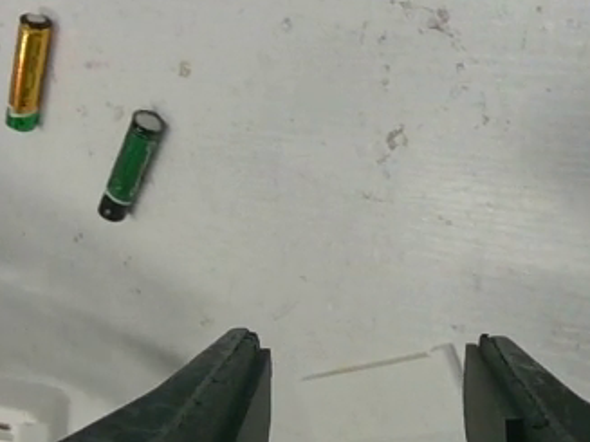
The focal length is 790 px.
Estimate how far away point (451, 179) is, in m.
0.209
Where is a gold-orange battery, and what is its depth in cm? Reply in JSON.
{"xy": [33, 44], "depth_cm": 26.9}
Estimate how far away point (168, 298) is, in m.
0.282
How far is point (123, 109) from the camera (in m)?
0.266
